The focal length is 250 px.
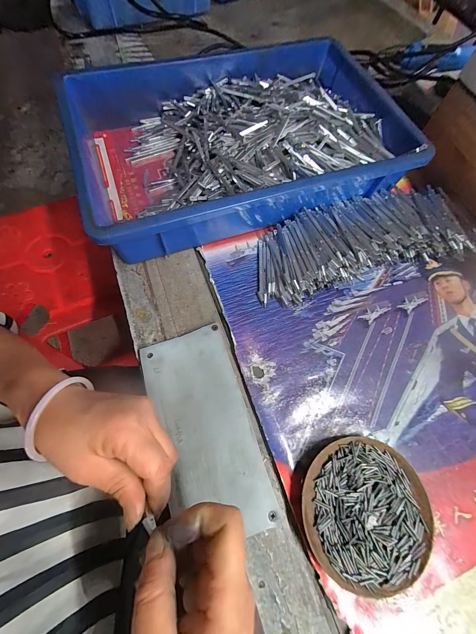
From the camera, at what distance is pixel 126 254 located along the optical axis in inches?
11.70

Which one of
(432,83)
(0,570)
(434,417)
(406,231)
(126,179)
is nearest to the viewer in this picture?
(0,570)

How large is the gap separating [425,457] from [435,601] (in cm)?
11.2

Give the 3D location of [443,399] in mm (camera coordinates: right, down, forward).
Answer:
(232, 92, 284)

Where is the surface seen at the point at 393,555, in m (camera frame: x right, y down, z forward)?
(0.137, 0.211, 0.223)

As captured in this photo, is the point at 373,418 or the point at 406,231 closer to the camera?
the point at 373,418

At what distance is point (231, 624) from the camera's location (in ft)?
0.412

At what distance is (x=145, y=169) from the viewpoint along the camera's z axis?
377 mm

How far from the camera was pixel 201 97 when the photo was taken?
398 mm

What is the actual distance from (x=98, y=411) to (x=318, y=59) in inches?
23.25

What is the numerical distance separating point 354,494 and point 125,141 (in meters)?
0.544

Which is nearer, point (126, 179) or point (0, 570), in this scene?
point (0, 570)

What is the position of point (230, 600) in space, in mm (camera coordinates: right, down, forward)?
(-4, 147, 131)

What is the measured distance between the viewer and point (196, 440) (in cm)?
25.0

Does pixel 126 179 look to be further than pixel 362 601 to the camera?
Yes

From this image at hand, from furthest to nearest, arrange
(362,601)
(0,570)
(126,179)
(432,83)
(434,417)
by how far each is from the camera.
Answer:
(432,83) → (126,179) → (434,417) → (362,601) → (0,570)

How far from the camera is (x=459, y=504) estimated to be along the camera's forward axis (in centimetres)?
24.9

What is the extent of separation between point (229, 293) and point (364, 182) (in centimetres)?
22.4

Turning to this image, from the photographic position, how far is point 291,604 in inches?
8.46

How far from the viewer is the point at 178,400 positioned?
10.38 inches

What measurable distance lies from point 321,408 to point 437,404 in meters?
0.132

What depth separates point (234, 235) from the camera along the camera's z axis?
1.121 feet

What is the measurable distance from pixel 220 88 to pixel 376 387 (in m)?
0.481
